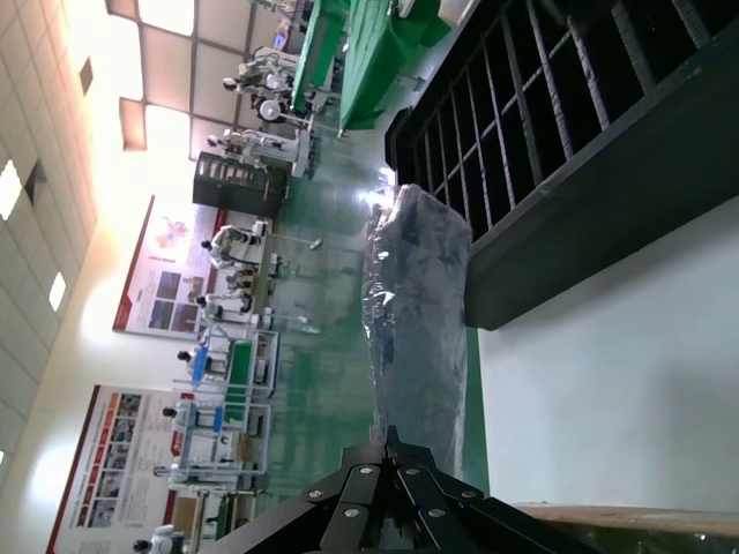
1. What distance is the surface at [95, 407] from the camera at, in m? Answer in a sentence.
It's 6.56 meters away.
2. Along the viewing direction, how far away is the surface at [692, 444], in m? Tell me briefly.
Depth: 0.37 meters.
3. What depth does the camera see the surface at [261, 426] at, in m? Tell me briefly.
Roughly 6.23 meters from the viewpoint.
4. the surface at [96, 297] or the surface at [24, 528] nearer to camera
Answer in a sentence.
The surface at [24, 528] is in front.
